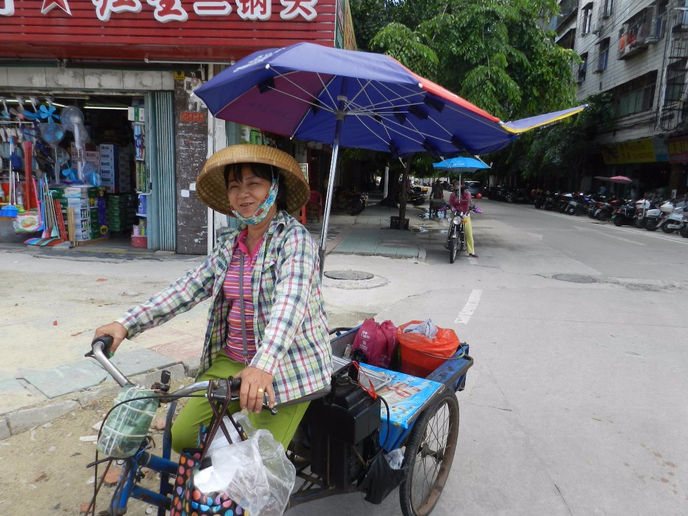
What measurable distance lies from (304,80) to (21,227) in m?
8.89

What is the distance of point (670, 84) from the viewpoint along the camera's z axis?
20468 mm

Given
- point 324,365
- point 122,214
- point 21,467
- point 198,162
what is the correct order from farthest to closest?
point 122,214 > point 198,162 > point 21,467 > point 324,365

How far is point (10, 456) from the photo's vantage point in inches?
122

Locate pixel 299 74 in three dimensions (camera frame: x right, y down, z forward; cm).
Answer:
(-26, -109, 292)

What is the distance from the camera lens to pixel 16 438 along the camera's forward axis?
130 inches

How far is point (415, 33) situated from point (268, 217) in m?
11.3

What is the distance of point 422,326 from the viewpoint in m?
3.24

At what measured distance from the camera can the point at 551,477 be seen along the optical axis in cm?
305

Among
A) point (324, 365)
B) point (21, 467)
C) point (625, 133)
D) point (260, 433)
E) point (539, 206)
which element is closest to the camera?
point (260, 433)

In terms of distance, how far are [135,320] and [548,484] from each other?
255cm

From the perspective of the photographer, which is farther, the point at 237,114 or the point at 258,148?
the point at 237,114

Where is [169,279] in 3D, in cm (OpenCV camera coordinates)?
(-262, 32, 745)

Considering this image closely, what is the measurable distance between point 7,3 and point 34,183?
313cm

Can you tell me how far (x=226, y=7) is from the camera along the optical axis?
8.02 metres

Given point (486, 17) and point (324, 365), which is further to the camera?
point (486, 17)

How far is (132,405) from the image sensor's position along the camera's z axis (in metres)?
1.62

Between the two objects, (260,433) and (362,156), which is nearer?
(260,433)

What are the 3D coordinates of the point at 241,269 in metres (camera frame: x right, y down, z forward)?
(-0.44, 0.05, 2.13)

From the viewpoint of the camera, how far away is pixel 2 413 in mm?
3352

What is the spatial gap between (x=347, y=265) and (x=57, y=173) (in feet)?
20.1

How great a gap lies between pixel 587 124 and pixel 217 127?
980 inches

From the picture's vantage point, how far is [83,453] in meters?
3.17
